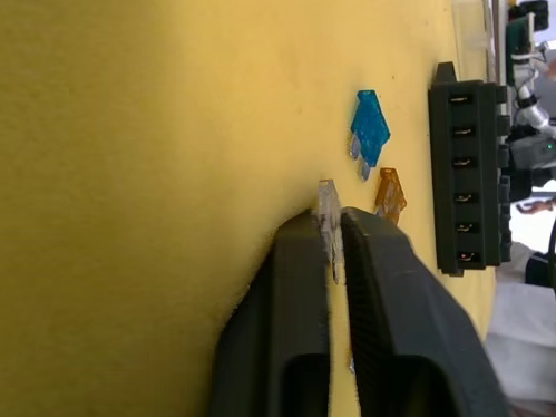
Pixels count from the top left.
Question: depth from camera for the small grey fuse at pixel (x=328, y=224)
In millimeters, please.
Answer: 90 mm

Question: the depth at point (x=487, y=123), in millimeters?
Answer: 203 mm

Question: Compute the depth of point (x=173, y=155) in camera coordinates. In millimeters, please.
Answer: 62 mm

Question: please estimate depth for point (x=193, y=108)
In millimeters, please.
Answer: 65 mm

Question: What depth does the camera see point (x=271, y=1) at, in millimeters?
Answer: 83 mm

